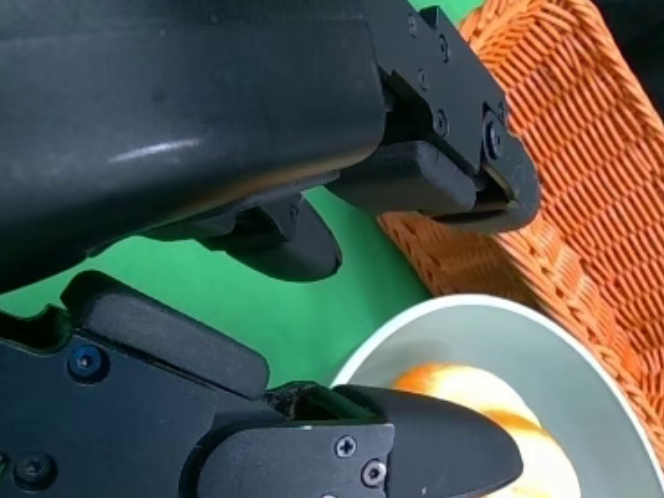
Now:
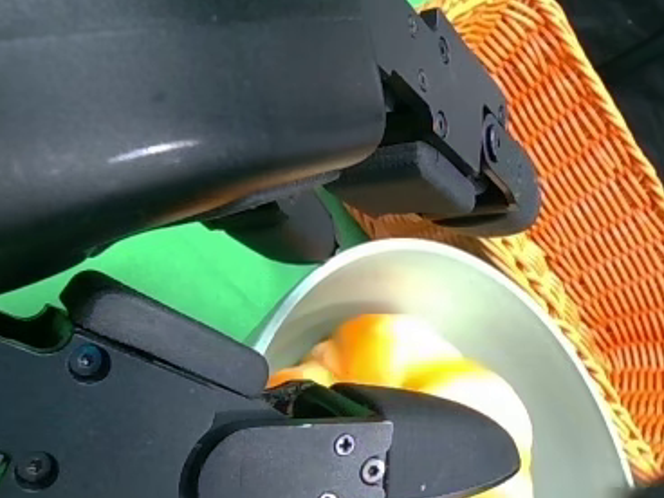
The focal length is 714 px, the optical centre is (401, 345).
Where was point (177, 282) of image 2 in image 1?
[218, 322]
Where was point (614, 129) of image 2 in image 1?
[651, 130]
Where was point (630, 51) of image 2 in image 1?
[663, 25]
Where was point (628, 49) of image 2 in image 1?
[661, 23]
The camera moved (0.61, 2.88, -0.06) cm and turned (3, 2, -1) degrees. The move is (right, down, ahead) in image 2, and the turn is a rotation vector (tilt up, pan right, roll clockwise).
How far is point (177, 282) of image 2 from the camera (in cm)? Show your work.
Same point in image 1: (218, 322)
Lens distortion: small
With the camera's turn undone = (218, 322) rotated by (-3, -2, 1) degrees = (191, 356)
Parallax in y = 356 - 282 = 74 px
Pixels from centre = 356 - 345 = 11 px
Depth = (focal length × move down - pixels from centre × move ahead) / parallax = (714 × 2.88 - 11 × (-0.06)) / 74 = (2056.32 - (-0.66)) / 74 = 2056.98 / 74 = 27.8 cm
